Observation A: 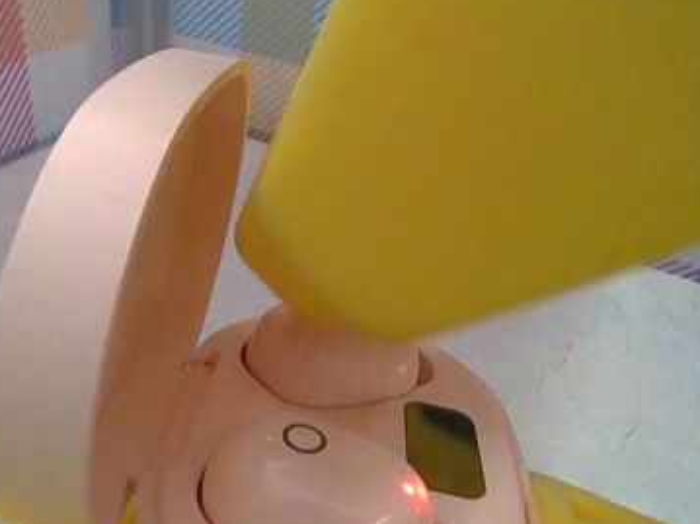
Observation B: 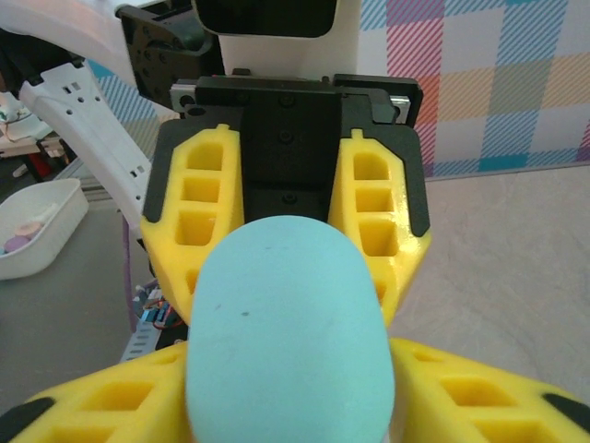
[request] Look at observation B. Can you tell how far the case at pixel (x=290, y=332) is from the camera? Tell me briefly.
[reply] 6.9 cm.
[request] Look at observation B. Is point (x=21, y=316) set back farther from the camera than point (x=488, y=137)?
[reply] No.
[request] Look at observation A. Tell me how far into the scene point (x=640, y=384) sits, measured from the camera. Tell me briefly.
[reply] Approximately 55.6 cm.
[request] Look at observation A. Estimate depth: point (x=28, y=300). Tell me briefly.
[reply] Roughly 4.8 cm from the viewpoint.
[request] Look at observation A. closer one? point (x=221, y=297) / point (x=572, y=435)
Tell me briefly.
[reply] Looks like point (x=572, y=435).
